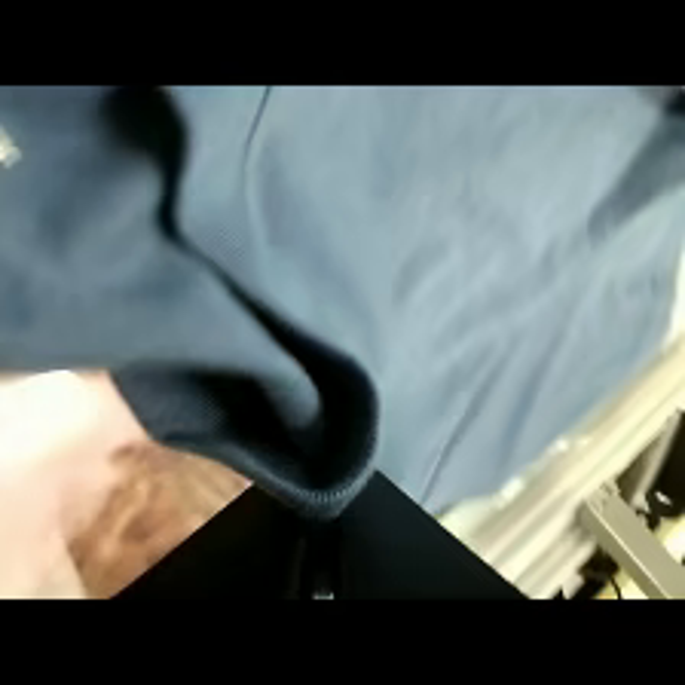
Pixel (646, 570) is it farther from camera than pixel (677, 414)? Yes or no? no
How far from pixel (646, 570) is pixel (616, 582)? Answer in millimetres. ~169 millimetres
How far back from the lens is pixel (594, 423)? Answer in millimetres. ~511 millimetres
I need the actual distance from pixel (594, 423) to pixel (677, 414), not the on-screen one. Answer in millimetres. ~94 millimetres
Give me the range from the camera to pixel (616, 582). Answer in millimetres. ~614 millimetres
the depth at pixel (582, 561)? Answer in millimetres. ~615 millimetres
